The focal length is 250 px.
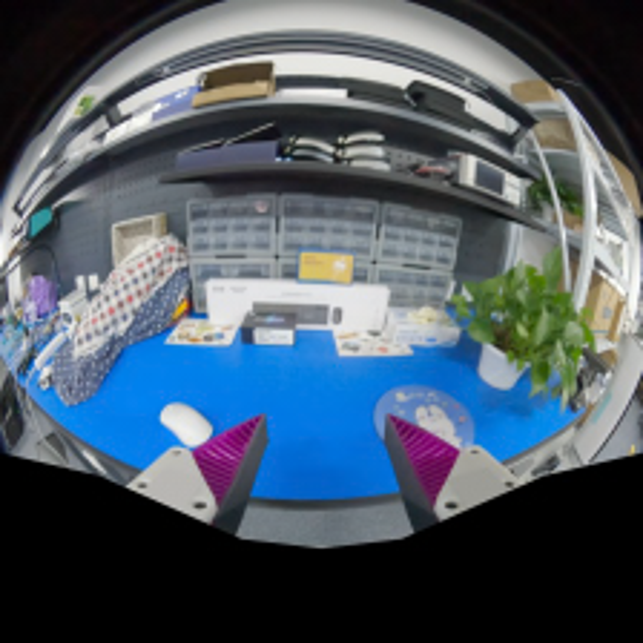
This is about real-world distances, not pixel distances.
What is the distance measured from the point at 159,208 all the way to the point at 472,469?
3.542 ft

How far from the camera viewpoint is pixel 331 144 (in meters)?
0.554

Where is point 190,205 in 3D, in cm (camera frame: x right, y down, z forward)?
(-39.0, -34.3, 61.5)

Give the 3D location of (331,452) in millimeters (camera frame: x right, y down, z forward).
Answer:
(16, 217, 374)

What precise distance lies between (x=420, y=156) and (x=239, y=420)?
94.3 centimetres

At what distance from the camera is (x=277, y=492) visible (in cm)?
29.9

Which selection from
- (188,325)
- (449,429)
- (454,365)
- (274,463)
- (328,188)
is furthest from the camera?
(328,188)

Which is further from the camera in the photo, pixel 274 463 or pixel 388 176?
pixel 388 176

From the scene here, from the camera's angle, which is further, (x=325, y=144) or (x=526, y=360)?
(x=325, y=144)

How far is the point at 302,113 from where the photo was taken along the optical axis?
575 mm

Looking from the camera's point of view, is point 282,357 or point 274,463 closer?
point 274,463

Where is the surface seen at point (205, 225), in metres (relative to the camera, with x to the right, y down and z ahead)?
(-0.349, -0.285, 0.655)

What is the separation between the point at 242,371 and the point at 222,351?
0.106 meters

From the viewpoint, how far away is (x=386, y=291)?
69.7 centimetres

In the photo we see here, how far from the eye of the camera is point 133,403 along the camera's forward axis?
396 mm

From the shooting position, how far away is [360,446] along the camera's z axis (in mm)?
388

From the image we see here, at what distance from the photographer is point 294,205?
0.641 meters

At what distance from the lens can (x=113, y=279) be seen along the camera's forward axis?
59.1cm

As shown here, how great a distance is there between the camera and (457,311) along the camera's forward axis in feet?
1.759

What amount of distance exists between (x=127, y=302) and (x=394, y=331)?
30.22 inches

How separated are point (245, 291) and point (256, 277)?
70mm

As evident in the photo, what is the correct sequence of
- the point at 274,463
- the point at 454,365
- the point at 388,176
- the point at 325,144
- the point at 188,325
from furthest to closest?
the point at 188,325 > the point at 454,365 > the point at 325,144 > the point at 388,176 > the point at 274,463

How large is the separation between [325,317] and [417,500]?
658mm
